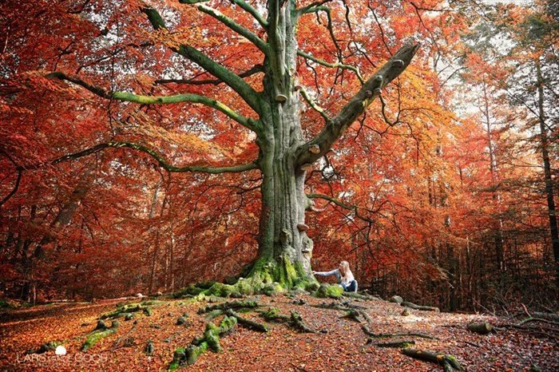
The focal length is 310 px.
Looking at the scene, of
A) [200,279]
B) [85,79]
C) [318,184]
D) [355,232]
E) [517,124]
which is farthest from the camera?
[200,279]

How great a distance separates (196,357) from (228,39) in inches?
322

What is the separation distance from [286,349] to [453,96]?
17.1 m

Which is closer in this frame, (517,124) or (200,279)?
(517,124)

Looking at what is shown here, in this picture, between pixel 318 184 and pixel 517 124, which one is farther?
pixel 517 124

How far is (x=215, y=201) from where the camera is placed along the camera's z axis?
878 cm

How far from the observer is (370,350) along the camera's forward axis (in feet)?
9.68

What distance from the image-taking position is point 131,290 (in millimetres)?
17891

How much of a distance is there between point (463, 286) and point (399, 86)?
10822 millimetres

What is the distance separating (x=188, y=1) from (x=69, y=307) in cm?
707

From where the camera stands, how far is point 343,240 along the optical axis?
405 inches

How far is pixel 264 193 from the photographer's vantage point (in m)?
6.12

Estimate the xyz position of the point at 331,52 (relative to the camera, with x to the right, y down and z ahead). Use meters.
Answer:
(1.44, -3.74, 8.70)

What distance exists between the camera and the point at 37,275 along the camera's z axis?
9.49 metres

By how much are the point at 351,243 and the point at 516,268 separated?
7.68 meters

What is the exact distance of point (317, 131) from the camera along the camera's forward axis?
9250 millimetres

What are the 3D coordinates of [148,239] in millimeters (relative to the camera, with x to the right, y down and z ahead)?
(-3798, 1558, 8992)

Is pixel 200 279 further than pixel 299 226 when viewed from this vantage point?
Yes

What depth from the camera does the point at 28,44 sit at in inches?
225

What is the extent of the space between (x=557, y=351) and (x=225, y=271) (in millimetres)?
16176

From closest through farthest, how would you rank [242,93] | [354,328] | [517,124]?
[354,328]
[242,93]
[517,124]

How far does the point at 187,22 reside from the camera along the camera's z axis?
7859mm

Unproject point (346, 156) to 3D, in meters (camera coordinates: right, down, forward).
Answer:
(2.06, -0.92, 9.51)
